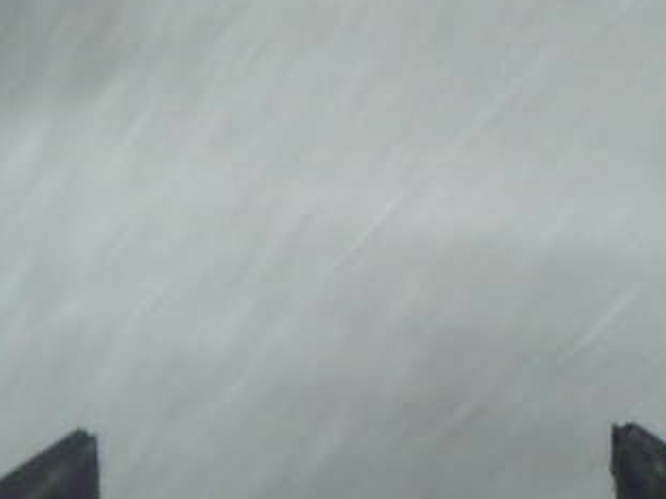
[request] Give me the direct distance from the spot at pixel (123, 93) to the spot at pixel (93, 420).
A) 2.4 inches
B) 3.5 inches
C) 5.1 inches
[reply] C) 5.1 inches
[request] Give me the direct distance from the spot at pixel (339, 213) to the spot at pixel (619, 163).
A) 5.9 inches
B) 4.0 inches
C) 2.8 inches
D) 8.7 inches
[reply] B) 4.0 inches
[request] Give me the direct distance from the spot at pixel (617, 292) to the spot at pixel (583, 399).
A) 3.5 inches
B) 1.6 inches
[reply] B) 1.6 inches
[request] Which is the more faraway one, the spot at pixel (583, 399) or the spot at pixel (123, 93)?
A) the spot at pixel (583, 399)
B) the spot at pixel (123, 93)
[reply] B) the spot at pixel (123, 93)
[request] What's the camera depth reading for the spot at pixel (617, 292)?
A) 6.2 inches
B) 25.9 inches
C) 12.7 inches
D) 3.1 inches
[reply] C) 12.7 inches
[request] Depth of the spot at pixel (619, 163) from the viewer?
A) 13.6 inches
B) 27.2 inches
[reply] A) 13.6 inches
